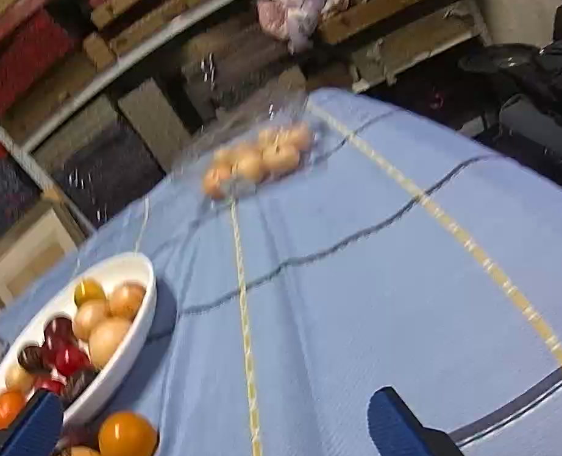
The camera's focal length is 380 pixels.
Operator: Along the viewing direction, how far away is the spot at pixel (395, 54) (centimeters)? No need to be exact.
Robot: Estimated at 121 cm.
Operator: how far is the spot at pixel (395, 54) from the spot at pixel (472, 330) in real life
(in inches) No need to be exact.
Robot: approx 51 in
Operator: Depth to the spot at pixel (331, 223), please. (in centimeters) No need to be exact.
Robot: The camera is 30 cm from the spot at pixel (331, 223).
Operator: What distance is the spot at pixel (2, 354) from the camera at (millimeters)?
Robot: I'd say 465 mm.
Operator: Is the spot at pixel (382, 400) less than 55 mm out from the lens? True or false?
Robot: false
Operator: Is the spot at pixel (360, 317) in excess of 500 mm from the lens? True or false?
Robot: false
